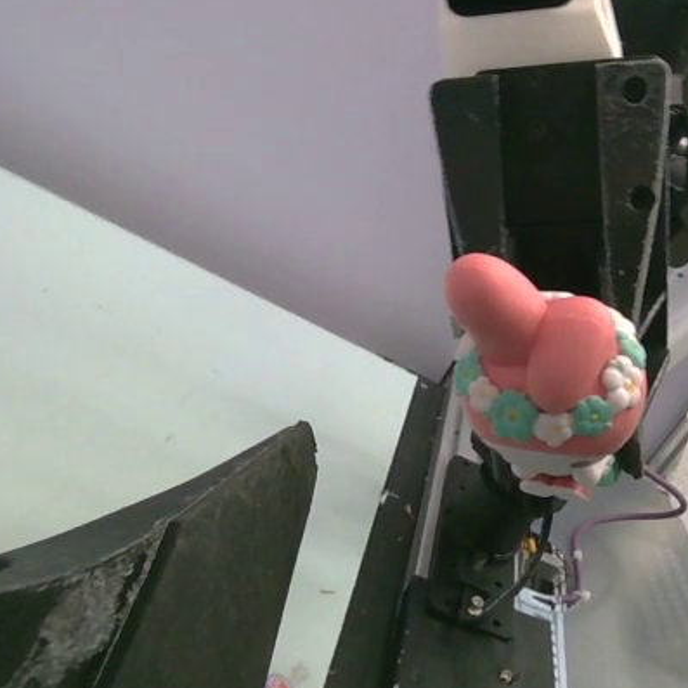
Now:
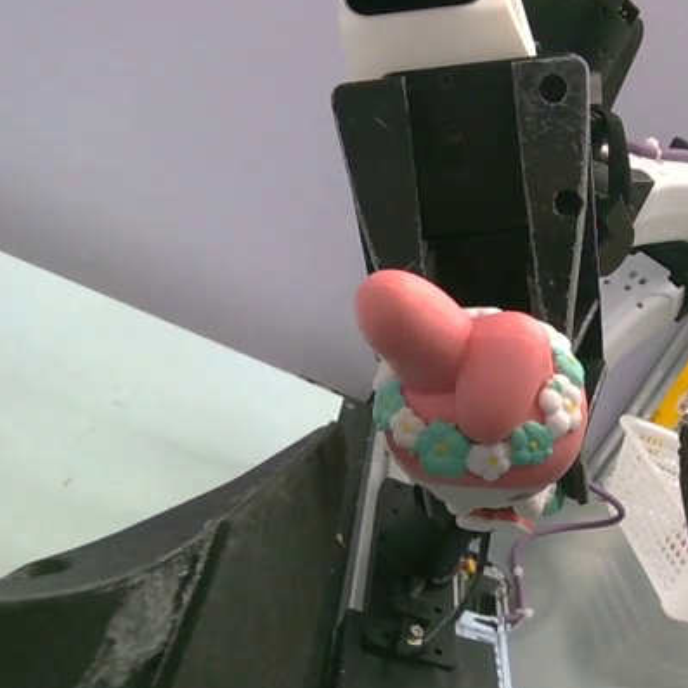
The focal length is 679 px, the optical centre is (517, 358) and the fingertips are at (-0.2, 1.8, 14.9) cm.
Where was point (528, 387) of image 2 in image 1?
[593, 365]
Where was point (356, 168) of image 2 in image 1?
[448, 159]
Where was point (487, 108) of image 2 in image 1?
[571, 106]
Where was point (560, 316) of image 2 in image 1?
[628, 303]
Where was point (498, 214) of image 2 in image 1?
[575, 205]
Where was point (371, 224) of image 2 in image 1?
[459, 210]
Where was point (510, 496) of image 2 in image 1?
[570, 463]
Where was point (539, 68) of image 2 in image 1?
[623, 70]
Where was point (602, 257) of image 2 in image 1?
[672, 250]
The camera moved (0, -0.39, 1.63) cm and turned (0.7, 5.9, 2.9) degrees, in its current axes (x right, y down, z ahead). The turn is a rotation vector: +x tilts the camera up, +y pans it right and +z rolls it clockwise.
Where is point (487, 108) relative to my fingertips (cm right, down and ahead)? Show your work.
Same point in image 1: (571, 106)
Lens distortion: small
Corrected for the turn = (571, 106) rotated by (-0.7, -5.9, -2.9) degrees = (488, 115)
Parallax in y = 115 − 108 = 7 px, too small to triangulate
Estimated depth ≈ 20.1 cm
Right of the camera = (x − centre x) × depth / focal length = (487 − 517) × 20.1 / 679 = -0.9 cm
Down from the camera = (y − centre y) × depth / focal length = (108 − 358) × 20.1 / 679 = -7.4 cm
From the fingertips = (right, down, depth) − fingertips = (-0.9, -7.4, 20.1) − (-0.2, 1.8, 14.9) = (-0.7, -9.2, 5.2) cm
Is that point where the fingertips would close? no
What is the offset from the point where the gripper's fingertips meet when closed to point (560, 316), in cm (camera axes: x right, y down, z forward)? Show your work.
Same point in image 1: (628, 303)
Lens distortion: small
Corrected for the turn = (628, 303) rotated by (-0.7, -5.9, -2.9) degrees = (554, 308)
Parallax in y = 308 − 316 = -8 px, too small to triangulate
Estimated depth ≈ 18.0 cm
Right of the camera = (x − centre x) × depth / focal length = (560 − 517) × 18.0 / 679 = 1.1 cm
Down from the camera = (y − centre y) × depth / focal length = (316 − 358) × 18.0 / 679 = -1.1 cm
From the fingertips = (right, down, depth) − fingertips = (1.1, -1.1, 18.0) − (-0.2, 1.8, 14.9) = (1.3, -2.9, 3.1) cm
Is that point where the fingertips would close? no
